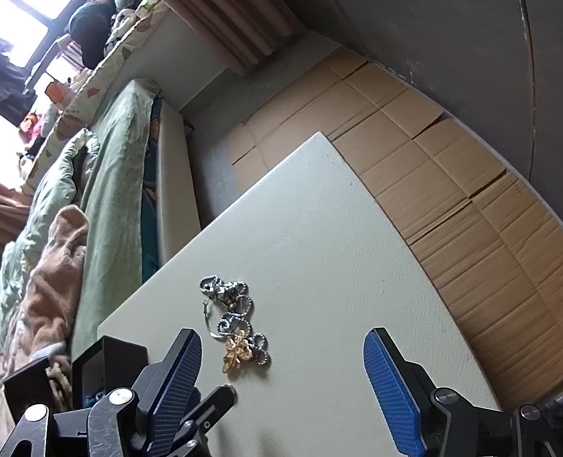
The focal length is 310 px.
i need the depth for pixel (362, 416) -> 16.5 cm, roughly.
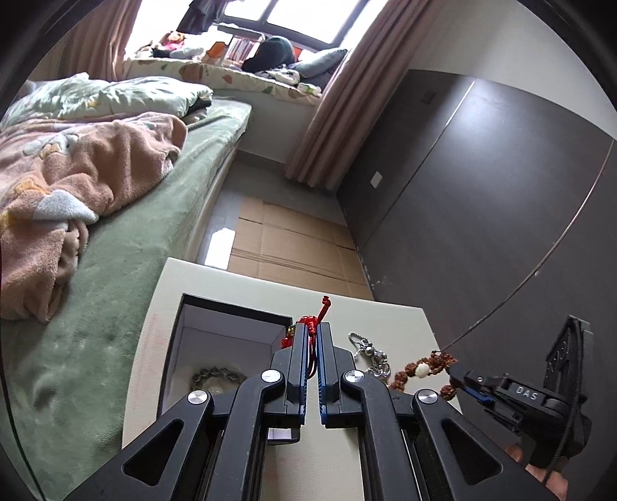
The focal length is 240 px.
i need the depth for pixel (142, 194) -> 30.8 cm, roughly.
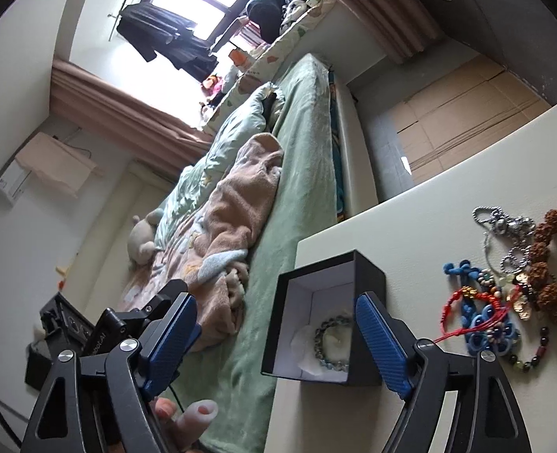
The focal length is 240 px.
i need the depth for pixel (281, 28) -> 128.0 cm, roughly.
